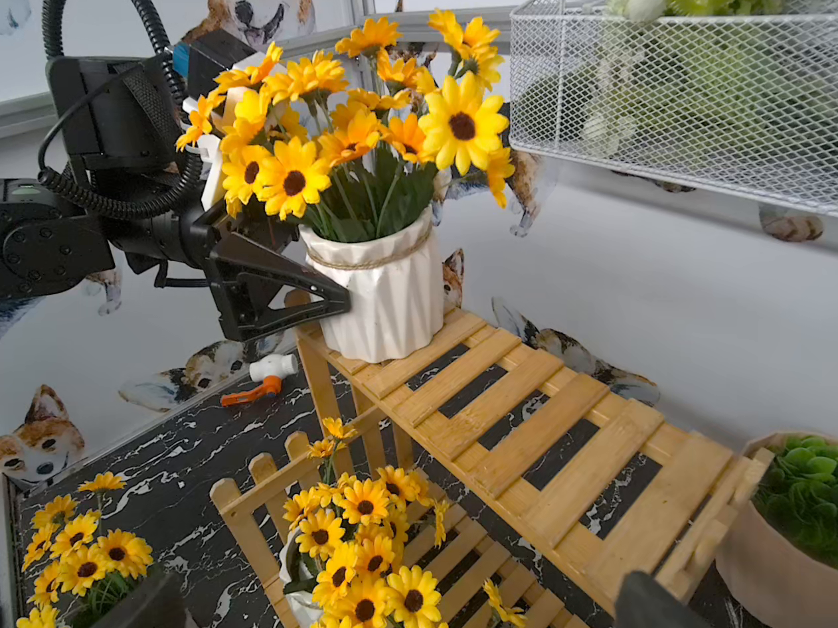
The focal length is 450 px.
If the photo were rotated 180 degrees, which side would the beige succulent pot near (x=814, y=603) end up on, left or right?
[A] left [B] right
[A]
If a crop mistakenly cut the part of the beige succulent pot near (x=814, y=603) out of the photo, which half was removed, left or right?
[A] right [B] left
[A]
